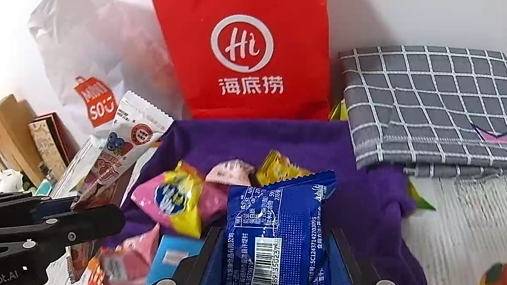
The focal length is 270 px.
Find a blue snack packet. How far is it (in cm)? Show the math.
Location: (276, 256)
Edge pixels: (226, 235), (322, 237)
Apparent size = sqrt((322 - 226)^2 + (237 - 235)^2) = 96 px
True size: about 4.1 cm
Distance from the camera = focal length * true size / apparent size = 270 * 4.1 / 96 = 11.5 cm
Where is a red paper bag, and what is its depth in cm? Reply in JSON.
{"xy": [244, 24], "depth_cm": 30.7}
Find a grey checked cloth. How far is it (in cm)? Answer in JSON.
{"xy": [435, 111], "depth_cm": 34.1}
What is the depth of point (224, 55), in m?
0.34
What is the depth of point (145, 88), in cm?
38.3
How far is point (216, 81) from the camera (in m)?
0.38
